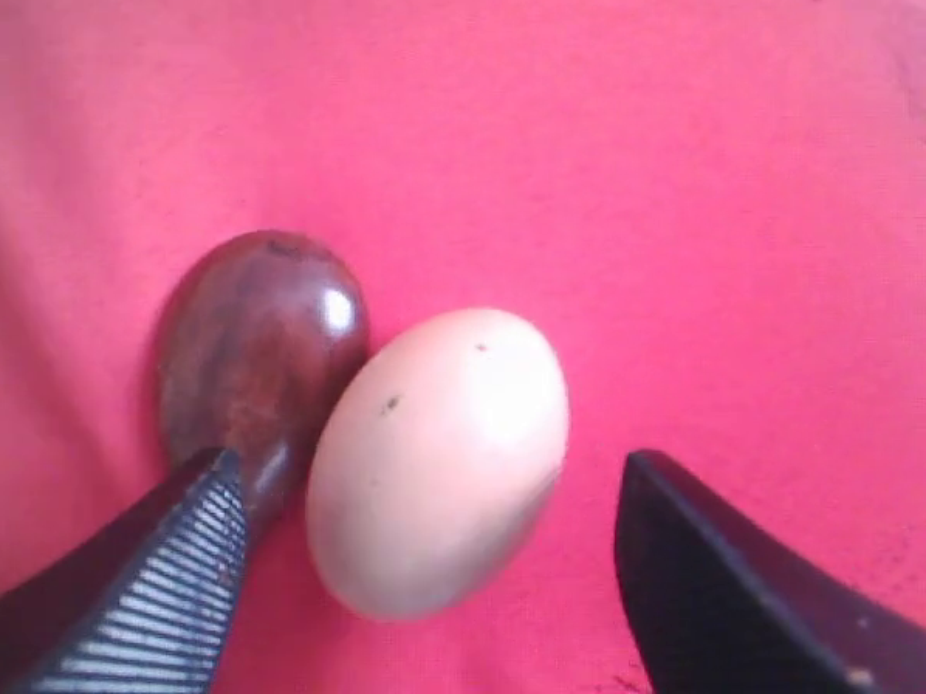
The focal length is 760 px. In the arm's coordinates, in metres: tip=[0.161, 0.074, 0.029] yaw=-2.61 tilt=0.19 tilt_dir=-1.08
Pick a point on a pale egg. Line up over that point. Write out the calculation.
Pale egg: pixel (438, 453)
Spot straight below the gripper: (437, 506)
Gap right in the image ~ 0.001 m
Gap up in the image ~ 0.009 m
Image right, in the arm's axes = (cos(yaw), sin(yaw)) = (cos(-2.61), sin(-2.61)) = (-0.862, -0.507)
Image up, in the arm's axes = (-sin(yaw), cos(yaw)) = (0.507, -0.862)
Move = gap right * image right + gap up * image up = 0.001 * (-0.862, -0.507) + 0.009 * (0.507, -0.862) = (0.004, -0.008) m
Target = tip + move = (0.161, 0.074) + (0.004, -0.008) = (0.165, 0.066) m
Length of the move = sqrt(0.004**2 + (-0.008)**2) = 0.009 m
Lined up before the move (within 0.02 m)? 0.009 < 0.02, so yes
